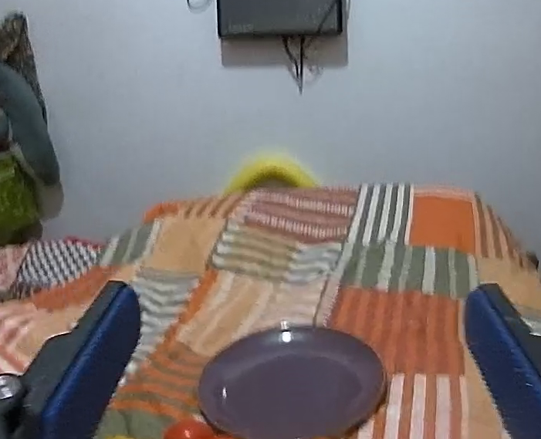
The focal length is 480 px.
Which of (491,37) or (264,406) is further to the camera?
(491,37)

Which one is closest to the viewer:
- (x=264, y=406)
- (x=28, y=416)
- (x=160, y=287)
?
(x=28, y=416)

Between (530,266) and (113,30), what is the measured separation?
4.908ft

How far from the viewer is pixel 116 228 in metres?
1.809

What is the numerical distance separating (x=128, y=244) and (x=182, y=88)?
90.1cm

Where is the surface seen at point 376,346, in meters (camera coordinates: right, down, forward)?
(0.124, 0.153, 0.548)

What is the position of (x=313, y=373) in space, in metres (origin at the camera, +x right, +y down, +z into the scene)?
(0.045, 0.168, 0.499)

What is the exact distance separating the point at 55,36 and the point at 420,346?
1677 mm

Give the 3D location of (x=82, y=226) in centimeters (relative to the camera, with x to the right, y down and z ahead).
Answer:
(-76.4, 4.1, 183.7)

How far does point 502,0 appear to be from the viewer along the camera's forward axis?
49.38 inches

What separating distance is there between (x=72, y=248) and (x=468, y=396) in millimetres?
965

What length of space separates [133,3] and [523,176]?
1468 millimetres

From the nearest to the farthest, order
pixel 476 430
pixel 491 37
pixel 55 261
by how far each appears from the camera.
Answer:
1. pixel 476 430
2. pixel 55 261
3. pixel 491 37

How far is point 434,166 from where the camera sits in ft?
4.878

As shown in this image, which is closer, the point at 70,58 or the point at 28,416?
the point at 28,416

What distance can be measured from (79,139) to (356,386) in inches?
61.53

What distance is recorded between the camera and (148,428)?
0.431 metres

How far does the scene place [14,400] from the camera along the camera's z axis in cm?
7.9

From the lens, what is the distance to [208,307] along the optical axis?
2.179 ft

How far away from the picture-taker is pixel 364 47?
140.1 centimetres

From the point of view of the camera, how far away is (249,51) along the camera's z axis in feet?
4.850

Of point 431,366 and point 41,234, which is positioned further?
point 41,234

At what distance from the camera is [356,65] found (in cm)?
142.7
